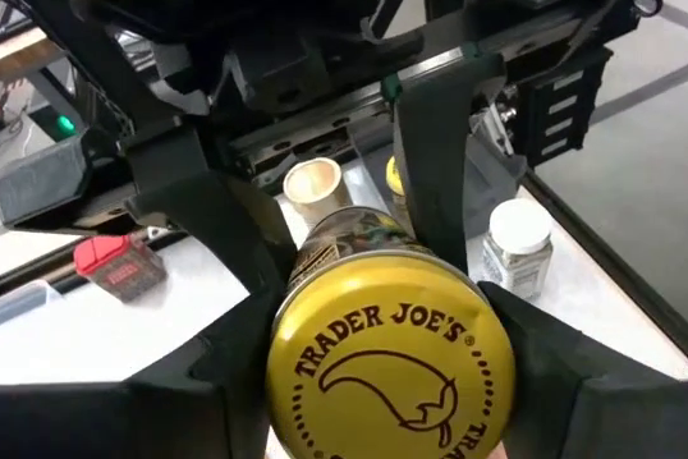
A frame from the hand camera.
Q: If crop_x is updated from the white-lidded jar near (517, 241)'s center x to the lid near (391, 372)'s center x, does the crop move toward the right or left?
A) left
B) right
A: A
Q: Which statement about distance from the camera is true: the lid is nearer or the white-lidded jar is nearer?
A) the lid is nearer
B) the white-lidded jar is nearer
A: A
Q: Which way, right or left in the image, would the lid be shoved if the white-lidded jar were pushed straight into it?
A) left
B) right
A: A
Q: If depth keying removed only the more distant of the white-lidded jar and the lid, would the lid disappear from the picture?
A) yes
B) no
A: B
